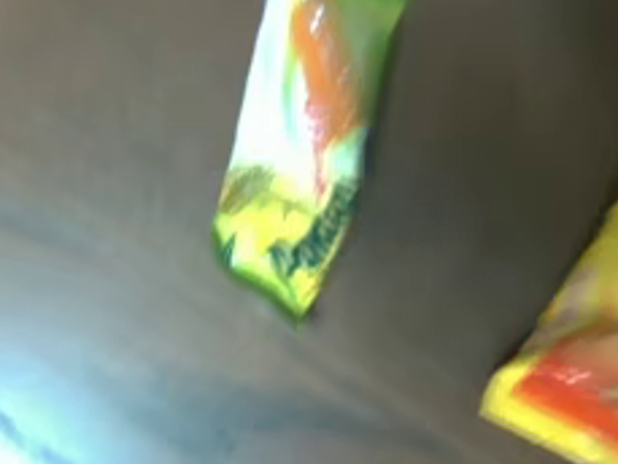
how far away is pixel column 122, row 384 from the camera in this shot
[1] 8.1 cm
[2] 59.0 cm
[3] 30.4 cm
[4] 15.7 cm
[3] 30.4 cm
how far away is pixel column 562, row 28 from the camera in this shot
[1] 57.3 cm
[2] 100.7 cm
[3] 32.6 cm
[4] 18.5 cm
[3] 32.6 cm
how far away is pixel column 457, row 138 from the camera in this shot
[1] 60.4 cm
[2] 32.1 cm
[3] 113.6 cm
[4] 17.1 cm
[2] 32.1 cm
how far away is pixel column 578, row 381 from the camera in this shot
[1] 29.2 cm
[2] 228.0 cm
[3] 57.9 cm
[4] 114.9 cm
[1] 29.2 cm
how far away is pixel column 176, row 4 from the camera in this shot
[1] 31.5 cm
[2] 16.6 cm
[1] 31.5 cm
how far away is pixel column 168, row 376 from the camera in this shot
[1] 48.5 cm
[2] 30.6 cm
[2] 30.6 cm
